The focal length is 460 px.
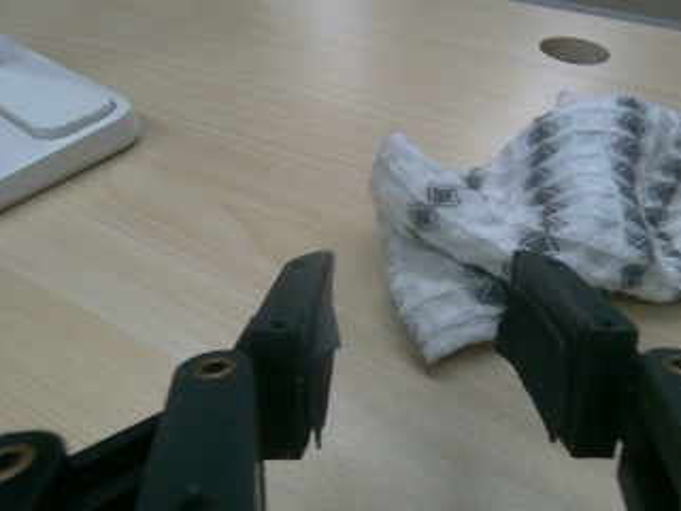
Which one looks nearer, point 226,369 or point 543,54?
point 226,369

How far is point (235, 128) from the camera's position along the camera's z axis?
259 millimetres

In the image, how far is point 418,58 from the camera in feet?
1.034

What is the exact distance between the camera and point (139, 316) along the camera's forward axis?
0.569 feet

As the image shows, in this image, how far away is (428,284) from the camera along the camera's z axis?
0.152 m

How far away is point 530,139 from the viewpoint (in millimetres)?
173

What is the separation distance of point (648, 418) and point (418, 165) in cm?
11.0

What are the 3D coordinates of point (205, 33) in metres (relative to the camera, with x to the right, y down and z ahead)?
(-0.100, -0.167, 0.354)

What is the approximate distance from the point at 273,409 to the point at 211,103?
24.5 centimetres

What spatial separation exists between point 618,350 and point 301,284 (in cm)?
5.4

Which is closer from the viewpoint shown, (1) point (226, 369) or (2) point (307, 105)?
(1) point (226, 369)

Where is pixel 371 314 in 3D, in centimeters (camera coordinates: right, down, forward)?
(1.2, 2.1, 16.9)

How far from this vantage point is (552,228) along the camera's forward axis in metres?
0.150

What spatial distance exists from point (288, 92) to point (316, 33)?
0.306 feet

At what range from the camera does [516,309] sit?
9.4 centimetres

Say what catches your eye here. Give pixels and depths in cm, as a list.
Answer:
- cloth (567, 201): 15.5 cm

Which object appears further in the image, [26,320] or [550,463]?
[26,320]

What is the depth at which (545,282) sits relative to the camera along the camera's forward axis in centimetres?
8.4
